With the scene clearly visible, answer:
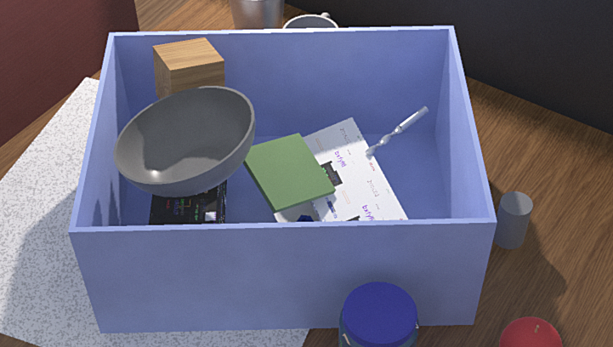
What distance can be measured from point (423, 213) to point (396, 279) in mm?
185

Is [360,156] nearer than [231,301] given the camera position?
No

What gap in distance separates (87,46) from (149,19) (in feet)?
4.164

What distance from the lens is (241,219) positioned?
105.1 cm

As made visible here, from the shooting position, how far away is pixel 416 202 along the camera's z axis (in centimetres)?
106.7

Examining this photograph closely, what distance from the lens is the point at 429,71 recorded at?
1.074 meters

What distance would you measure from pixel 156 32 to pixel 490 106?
45.6cm

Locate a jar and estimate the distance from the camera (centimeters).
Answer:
[377, 336], 81.4 centimeters

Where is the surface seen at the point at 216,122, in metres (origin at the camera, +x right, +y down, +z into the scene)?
(-0.098, -0.055, 0.964)

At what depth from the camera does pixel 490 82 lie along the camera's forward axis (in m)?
1.224

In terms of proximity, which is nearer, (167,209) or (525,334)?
(525,334)

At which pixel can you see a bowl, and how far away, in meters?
(186, 141), 0.968 meters

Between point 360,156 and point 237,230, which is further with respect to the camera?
point 360,156

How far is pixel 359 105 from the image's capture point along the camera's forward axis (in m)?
1.112

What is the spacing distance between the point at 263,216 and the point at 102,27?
0.659 metres

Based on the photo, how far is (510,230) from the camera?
998 millimetres

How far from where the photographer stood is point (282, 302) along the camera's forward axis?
912 millimetres

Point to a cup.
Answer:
(257, 8)

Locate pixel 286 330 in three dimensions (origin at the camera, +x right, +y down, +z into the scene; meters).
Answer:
(-0.022, 0.168, 0.947)

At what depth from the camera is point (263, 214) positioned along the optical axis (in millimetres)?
1055
